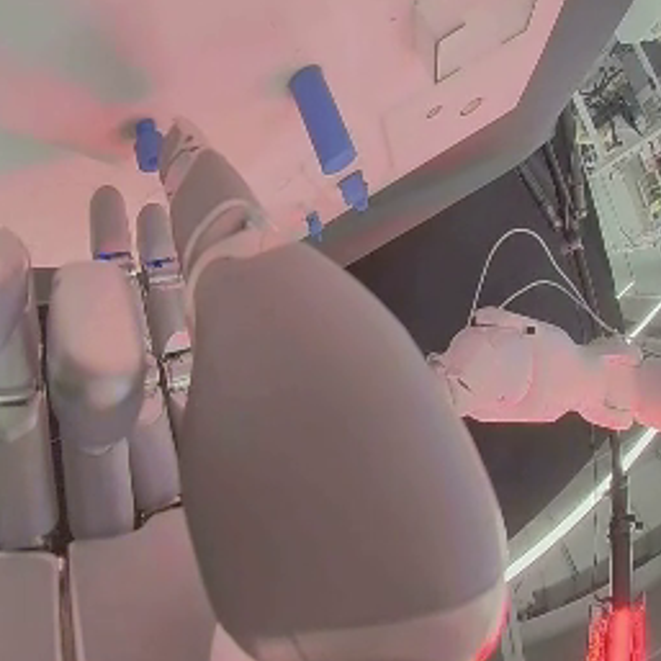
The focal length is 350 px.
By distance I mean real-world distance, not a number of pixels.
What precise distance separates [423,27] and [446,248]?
65.1 cm

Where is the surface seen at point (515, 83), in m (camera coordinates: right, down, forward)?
(0.187, -0.179, 0.282)

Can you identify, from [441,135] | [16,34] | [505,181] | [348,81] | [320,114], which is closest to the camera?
[16,34]

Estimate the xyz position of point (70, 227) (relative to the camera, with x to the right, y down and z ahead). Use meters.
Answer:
(-0.151, -0.047, 0.161)

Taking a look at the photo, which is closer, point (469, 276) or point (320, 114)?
point (320, 114)

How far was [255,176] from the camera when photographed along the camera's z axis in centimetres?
21.9

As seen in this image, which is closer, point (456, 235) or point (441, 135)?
point (441, 135)

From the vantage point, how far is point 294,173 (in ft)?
0.81

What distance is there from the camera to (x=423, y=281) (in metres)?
0.77

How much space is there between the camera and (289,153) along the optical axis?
215 mm

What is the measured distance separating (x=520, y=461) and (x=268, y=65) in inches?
50.66

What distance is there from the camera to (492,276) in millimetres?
759

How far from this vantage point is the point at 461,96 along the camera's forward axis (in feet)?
0.80

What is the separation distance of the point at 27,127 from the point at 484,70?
0.29 m

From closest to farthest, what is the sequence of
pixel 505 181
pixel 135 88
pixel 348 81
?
pixel 135 88 < pixel 348 81 < pixel 505 181

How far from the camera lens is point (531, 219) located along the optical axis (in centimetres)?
74.1

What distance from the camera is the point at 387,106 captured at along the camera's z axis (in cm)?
21.7

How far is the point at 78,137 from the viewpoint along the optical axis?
0.11 metres

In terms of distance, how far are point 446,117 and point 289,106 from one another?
161mm

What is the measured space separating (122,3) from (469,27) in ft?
0.52

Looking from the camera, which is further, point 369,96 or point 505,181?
point 505,181

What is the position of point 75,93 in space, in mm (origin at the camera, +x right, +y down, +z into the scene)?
(-91, -70, 91)

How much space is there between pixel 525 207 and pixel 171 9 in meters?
0.84
